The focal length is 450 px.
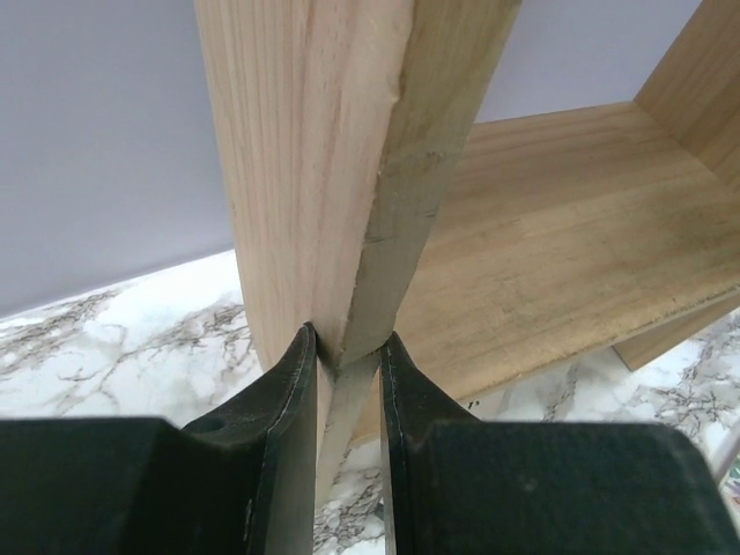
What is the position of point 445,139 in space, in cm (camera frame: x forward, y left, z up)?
(7.7, -1.2, 2.5)

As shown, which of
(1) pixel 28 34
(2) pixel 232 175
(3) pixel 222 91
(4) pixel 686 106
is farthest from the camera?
(4) pixel 686 106

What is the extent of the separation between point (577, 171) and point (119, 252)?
432mm

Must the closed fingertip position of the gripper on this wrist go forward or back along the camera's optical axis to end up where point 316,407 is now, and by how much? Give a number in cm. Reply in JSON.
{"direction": "back", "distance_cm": 6.4}

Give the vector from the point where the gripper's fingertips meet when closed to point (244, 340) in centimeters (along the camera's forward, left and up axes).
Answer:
(31.5, 12.6, -4.0)

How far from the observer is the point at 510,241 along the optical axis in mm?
308

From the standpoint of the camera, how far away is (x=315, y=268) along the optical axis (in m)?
0.126

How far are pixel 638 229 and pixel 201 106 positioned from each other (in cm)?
35.3

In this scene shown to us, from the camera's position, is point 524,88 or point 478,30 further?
point 524,88

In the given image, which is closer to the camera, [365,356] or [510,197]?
[365,356]

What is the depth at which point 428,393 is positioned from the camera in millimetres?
91

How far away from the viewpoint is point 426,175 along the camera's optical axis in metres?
0.082

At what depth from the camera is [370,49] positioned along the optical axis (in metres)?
0.070

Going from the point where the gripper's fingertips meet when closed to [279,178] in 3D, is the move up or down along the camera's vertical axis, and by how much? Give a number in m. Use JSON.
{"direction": "up", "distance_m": 0.051}

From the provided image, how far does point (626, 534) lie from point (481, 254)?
10.85 inches

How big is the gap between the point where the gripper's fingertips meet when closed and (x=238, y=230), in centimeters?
13.6

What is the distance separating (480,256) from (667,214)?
167 millimetres

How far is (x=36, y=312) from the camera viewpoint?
0.445 m

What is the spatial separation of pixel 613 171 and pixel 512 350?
207 mm

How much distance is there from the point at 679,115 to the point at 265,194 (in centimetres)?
40.2

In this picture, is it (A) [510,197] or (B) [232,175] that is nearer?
(B) [232,175]

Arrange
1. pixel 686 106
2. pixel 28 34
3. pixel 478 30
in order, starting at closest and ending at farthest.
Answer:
1. pixel 478 30
2. pixel 28 34
3. pixel 686 106

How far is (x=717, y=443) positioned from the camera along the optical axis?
483mm

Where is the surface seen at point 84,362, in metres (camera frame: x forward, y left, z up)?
(0.427, 0.274, -0.076)

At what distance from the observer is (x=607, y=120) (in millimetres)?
410

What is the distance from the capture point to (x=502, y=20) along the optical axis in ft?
0.211

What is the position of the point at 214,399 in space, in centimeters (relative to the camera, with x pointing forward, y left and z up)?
(42.7, 15.0, -11.0)
